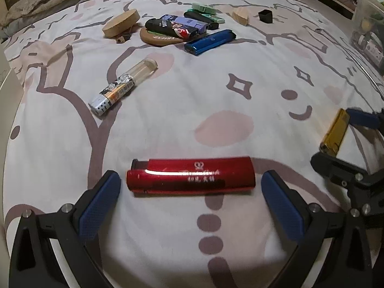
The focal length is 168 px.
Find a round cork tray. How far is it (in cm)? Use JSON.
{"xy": [161, 38], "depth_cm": 19.2}
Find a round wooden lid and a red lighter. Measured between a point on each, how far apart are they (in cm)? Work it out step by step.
Round wooden lid: pixel (121, 23), depth ≈ 20.4 cm
Red lighter: pixel (190, 175), depth ≈ 9.4 cm
Difference in the image plane ≈ 20.8 cm
Depth difference = 20.4 − 9.4 = 11.0 cm
Straight-line distance = √(difference in the image plane² + depth difference²) = √(20.8² + 11.0²) = 23.5 cm
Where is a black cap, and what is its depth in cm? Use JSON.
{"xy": [265, 16], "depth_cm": 26.6}
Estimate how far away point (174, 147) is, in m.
0.11
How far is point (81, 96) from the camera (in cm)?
14.6
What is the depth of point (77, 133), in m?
0.12
